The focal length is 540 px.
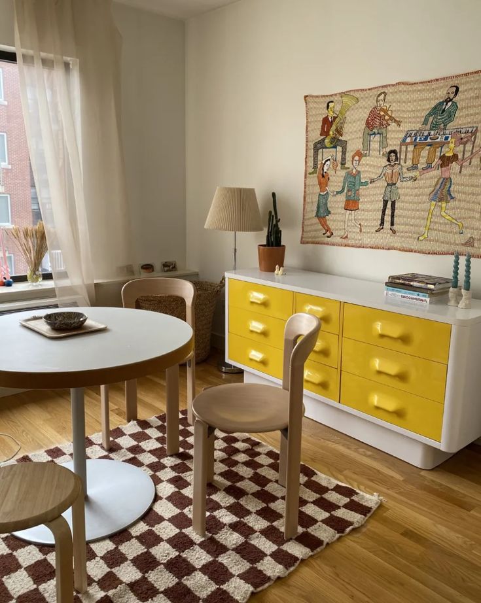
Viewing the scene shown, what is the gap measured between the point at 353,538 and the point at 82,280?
2318 millimetres

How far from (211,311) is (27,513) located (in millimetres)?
2600

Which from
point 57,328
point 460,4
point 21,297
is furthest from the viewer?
point 21,297

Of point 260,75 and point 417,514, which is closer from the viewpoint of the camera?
point 417,514

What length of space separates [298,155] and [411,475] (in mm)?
1981

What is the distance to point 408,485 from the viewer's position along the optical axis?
233cm

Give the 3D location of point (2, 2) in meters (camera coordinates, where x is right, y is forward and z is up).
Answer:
(-1.39, 3.13, 1.75)

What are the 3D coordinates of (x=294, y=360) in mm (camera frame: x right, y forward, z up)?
(177, 1766, -195)

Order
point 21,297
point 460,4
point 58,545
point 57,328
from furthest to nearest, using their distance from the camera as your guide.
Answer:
point 21,297, point 460,4, point 57,328, point 58,545

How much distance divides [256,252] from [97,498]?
2.09 meters

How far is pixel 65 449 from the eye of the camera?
258cm

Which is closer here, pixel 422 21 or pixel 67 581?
pixel 67 581

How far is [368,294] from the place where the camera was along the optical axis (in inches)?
105

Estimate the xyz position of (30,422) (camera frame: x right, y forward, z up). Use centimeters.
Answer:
(-114, 291, -66)

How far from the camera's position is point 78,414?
209 cm

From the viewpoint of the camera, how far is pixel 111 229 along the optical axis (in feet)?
12.2

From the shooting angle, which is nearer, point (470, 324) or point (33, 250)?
point (470, 324)

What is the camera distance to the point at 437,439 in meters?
2.32

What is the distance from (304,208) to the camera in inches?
132

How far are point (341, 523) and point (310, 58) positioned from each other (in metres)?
2.58

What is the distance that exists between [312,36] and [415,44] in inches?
28.7

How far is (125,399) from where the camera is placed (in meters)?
3.19

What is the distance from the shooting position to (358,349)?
2609 mm
